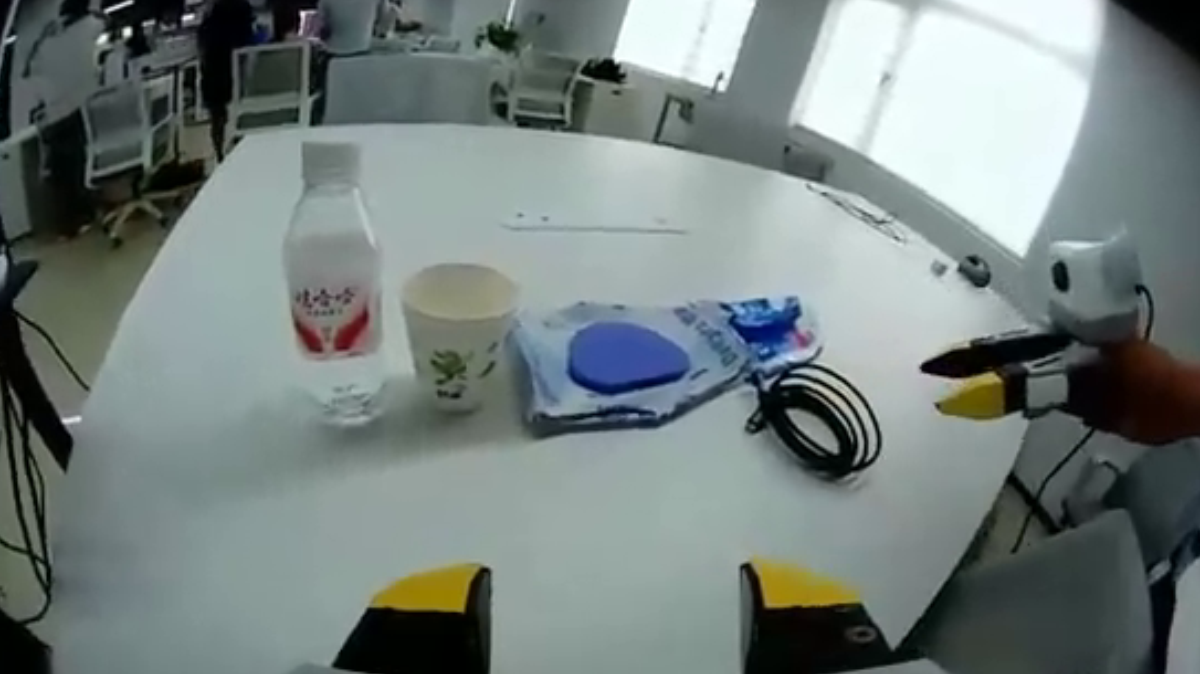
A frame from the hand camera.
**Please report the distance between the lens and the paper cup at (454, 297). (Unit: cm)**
About 28.0 cm

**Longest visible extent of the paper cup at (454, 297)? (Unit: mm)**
About 97 mm

